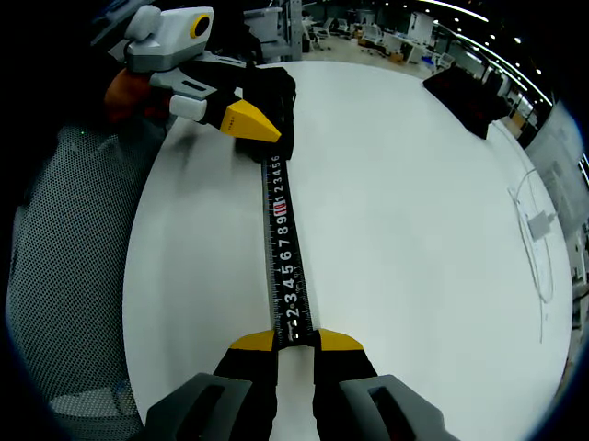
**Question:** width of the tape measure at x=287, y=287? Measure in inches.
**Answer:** 0.9

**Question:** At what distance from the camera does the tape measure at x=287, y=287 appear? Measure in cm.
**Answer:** 11.6

